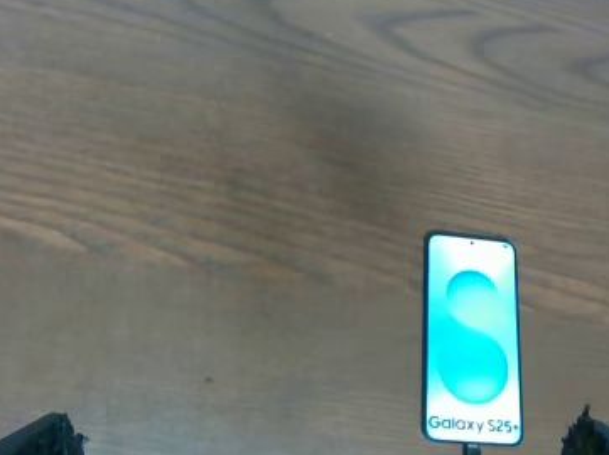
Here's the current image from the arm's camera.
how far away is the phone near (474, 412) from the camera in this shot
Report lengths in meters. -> 0.399 meters
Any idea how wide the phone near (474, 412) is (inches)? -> 2.9 inches
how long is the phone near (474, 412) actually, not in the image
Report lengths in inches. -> 6.2 inches
